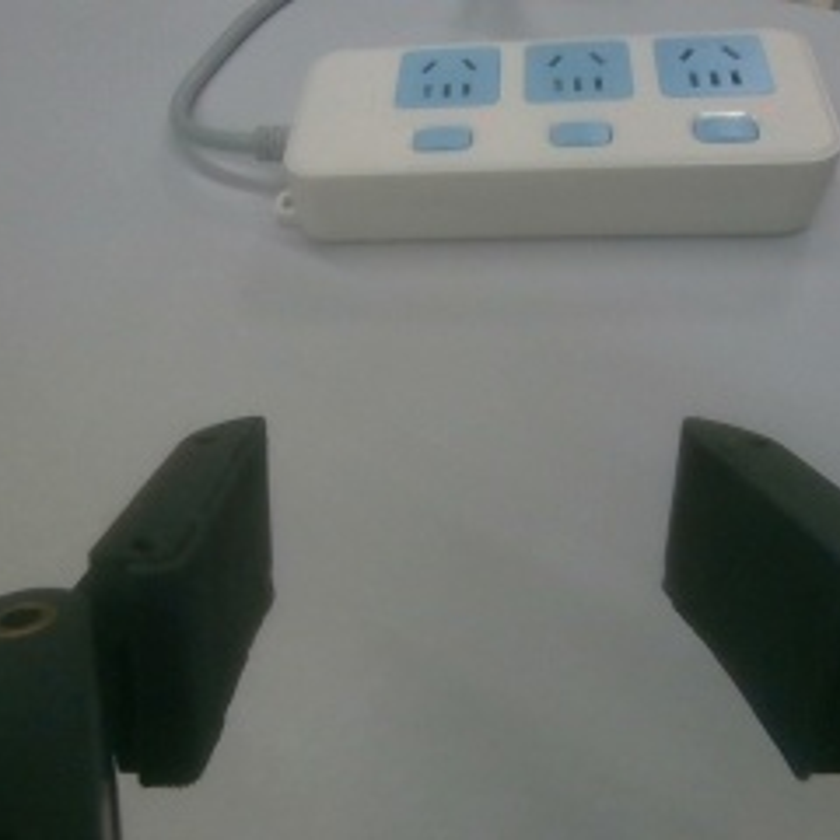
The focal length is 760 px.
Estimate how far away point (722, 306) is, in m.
0.22
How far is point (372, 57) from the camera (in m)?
0.27
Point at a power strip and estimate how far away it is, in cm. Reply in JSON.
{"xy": [645, 134], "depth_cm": 22.5}
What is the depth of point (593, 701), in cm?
16.5
